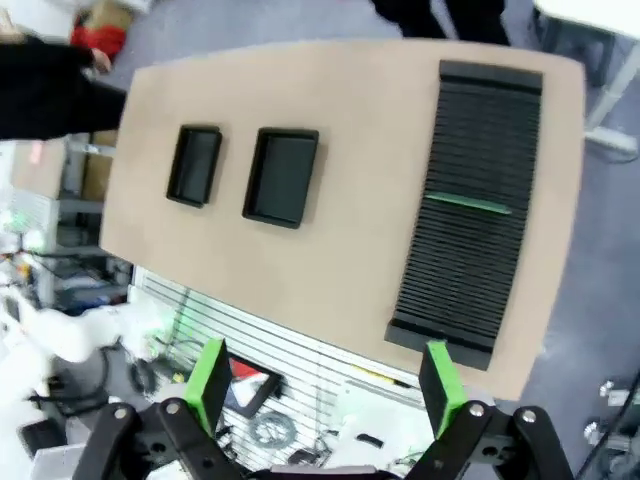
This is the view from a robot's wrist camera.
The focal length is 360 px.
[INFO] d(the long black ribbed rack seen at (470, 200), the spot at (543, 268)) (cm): 16
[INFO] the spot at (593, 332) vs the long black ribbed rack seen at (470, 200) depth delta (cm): 62
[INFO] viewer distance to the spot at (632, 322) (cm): 108
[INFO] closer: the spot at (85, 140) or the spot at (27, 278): spot at (27, 278)
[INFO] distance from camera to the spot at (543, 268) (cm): 50
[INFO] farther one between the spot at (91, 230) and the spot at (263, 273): spot at (91, 230)
